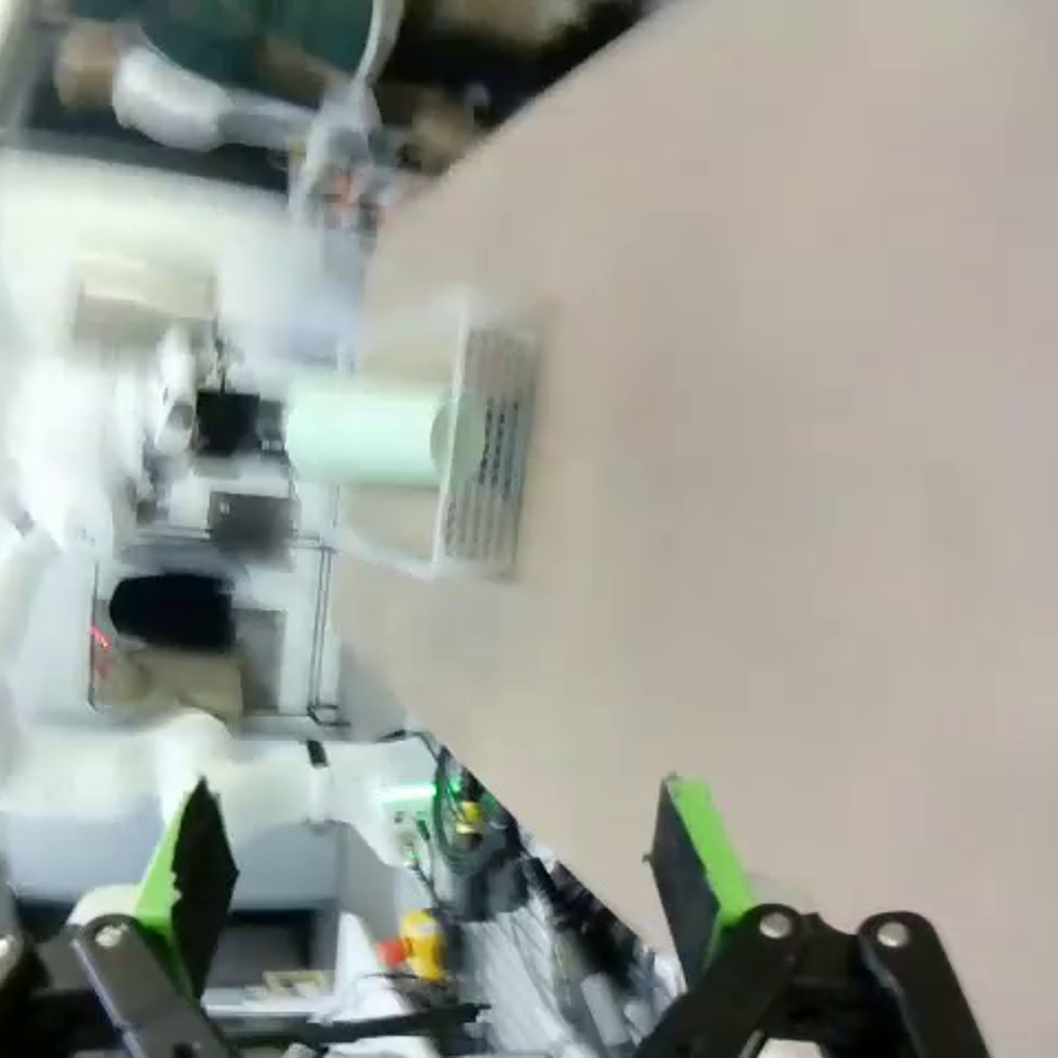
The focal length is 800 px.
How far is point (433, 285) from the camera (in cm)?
86.5
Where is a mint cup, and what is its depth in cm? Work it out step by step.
Location: (364, 430)
Opposite edges: (383, 483), (386, 384)
Apparent size = sqrt((386 - 383)^2 + (483 - 384)^2) = 99 px
Physical size: about 7.8 cm
Distance from the camera = focal length * physical size / apparent size = 800 * 7.8 / 99 = 63.0 cm
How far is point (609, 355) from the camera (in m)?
0.506
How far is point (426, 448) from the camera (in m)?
0.589
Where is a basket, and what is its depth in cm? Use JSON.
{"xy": [477, 455], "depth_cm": 59.0}
